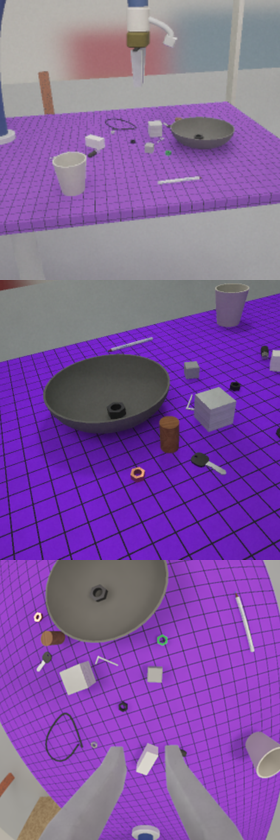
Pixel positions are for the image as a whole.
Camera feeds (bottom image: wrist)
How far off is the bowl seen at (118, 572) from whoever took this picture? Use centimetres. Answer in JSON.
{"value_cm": 24.3}
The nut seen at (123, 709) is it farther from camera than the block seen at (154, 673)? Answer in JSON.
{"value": true}
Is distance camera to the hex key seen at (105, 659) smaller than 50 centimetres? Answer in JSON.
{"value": true}
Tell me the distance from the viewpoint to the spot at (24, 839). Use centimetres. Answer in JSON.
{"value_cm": 100.0}
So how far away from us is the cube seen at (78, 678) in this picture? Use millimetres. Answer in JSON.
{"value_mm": 271}
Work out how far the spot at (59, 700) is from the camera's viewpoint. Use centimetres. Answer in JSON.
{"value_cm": 33.4}
